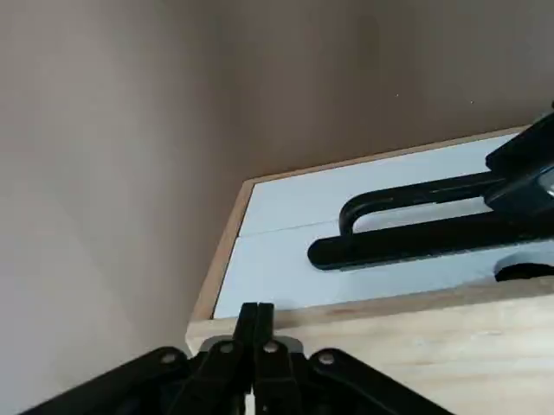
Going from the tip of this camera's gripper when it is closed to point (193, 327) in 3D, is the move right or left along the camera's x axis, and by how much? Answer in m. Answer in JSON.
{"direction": "left", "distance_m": 0.035}

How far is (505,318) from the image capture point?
15.0cm

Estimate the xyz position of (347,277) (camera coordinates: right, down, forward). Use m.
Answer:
(0.037, 0.035, 0.179)

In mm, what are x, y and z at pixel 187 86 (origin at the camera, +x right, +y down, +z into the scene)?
(-85, -117, 312)

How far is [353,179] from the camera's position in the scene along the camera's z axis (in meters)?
0.288

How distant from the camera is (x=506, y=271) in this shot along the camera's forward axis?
15.8cm

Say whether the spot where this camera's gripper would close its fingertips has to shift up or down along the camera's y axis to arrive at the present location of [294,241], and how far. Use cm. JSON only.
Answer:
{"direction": "up", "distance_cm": 3.1}

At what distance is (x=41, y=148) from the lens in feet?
1.145

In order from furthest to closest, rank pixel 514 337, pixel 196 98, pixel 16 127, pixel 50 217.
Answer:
pixel 50 217 > pixel 16 127 > pixel 196 98 > pixel 514 337

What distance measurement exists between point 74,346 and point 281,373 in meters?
0.522

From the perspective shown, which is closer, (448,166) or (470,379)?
(470,379)

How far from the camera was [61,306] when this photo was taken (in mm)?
454

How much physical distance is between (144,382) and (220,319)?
0.261 feet

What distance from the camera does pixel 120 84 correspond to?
12.39 inches

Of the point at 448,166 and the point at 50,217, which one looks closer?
the point at 448,166

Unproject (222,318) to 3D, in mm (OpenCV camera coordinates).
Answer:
(-29, 55, 173)

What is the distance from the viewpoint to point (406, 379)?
0.171m

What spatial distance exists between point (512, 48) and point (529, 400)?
26.8cm

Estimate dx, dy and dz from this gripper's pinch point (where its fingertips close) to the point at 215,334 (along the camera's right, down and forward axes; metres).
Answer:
(-0.023, 0.010, 0.010)

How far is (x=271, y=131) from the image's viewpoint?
32.7 cm

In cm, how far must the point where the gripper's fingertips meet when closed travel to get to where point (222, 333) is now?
2.4

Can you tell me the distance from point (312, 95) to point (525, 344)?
244mm

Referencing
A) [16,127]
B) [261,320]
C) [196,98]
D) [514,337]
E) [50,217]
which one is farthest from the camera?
[50,217]

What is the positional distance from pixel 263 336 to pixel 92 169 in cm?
31.9

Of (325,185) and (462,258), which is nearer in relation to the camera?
(462,258)

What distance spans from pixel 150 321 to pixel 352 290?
1.222 feet

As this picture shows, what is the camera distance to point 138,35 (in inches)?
11.59
